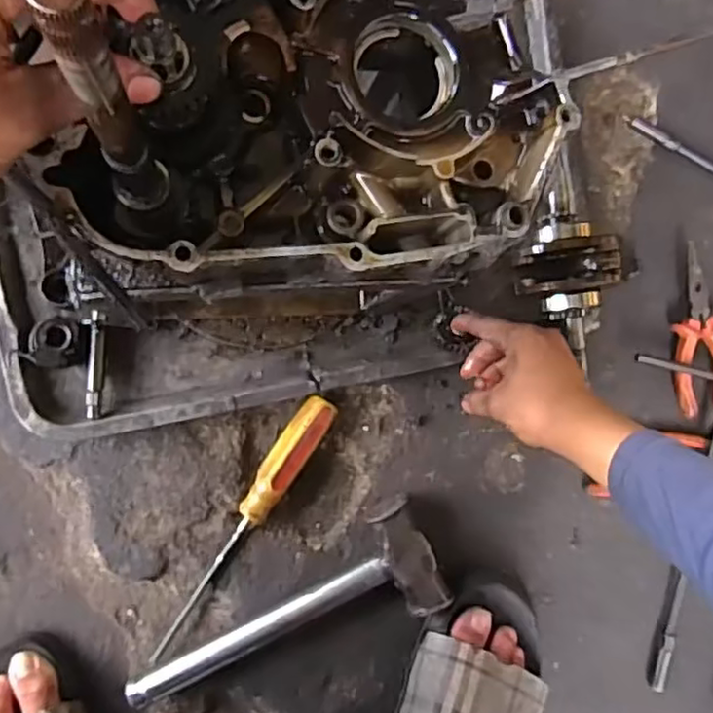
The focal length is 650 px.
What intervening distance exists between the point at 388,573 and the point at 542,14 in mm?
492

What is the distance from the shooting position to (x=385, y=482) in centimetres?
57.2

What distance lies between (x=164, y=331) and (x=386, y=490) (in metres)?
0.232

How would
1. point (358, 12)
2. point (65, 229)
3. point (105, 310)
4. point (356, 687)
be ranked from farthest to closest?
point (356, 687)
point (105, 310)
point (358, 12)
point (65, 229)

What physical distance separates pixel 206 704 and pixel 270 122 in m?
0.473

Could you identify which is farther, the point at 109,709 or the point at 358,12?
the point at 109,709

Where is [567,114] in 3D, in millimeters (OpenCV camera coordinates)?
(104, -120, 323)

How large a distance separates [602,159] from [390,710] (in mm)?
528

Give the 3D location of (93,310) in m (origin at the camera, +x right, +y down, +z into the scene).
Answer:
(-0.201, -0.035, 0.502)

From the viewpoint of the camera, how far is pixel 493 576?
1.884 feet

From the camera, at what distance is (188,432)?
1.784 feet

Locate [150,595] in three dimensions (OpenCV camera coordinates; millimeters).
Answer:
(-171, 198, 543)

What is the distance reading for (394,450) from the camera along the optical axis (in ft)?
1.880

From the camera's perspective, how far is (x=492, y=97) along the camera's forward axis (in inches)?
13.30

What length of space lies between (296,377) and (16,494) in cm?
24.5

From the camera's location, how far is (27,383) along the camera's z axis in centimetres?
50.3

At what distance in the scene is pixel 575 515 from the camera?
0.597 meters

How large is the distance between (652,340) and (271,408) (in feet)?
1.171

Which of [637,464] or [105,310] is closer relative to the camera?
[637,464]

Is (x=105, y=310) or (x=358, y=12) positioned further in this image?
(x=105, y=310)

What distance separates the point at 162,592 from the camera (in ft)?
1.782

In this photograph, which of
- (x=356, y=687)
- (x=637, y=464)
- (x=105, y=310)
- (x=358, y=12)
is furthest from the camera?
(x=356, y=687)

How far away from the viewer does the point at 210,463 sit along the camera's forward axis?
1.795 feet
